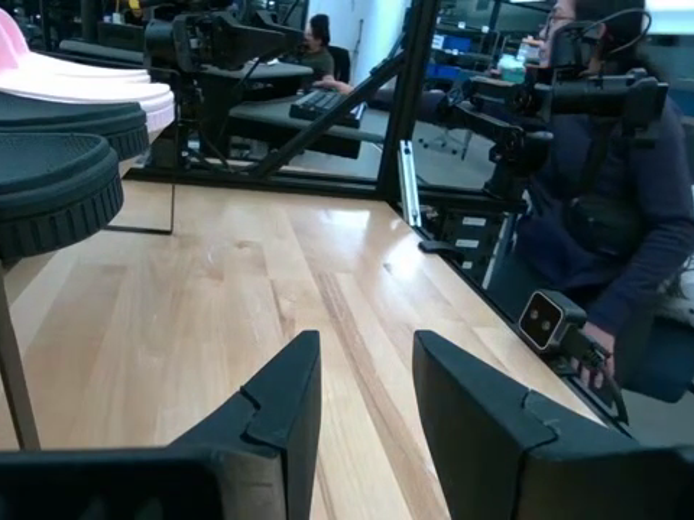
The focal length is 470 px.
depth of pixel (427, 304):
52.1 cm
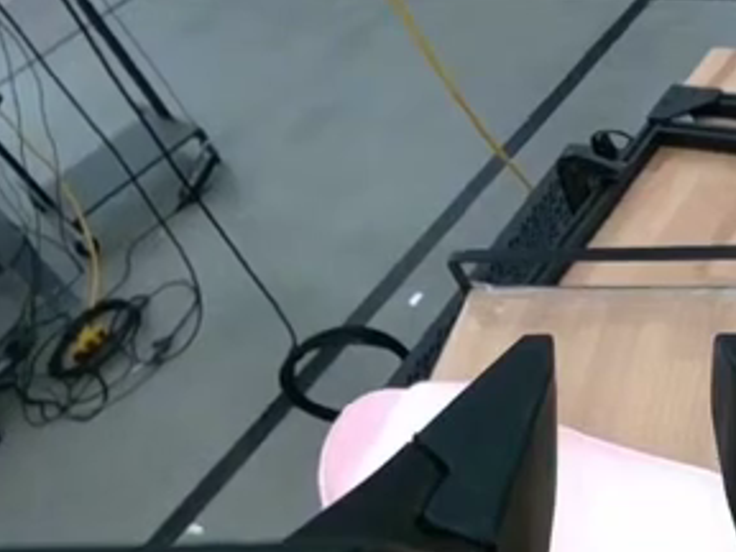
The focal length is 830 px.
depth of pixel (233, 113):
333.3 cm
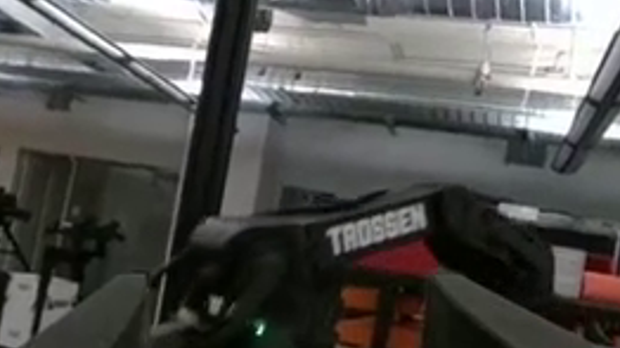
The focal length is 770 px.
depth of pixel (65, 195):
517.1 cm
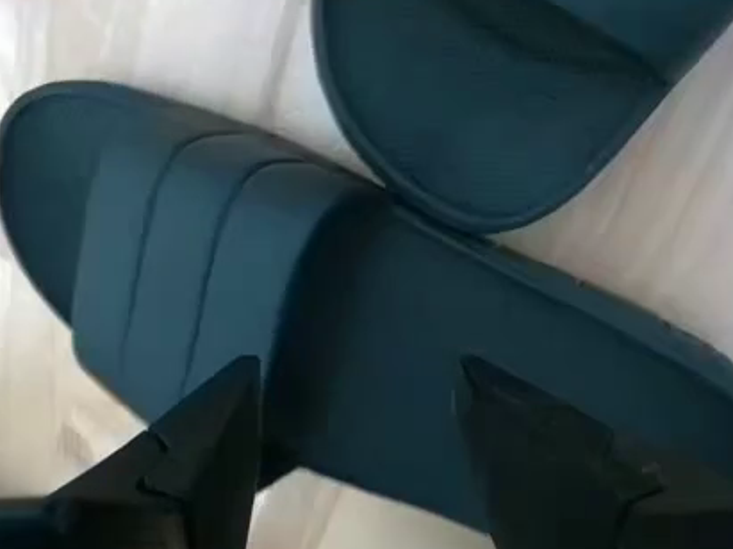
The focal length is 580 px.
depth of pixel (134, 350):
15.7 cm
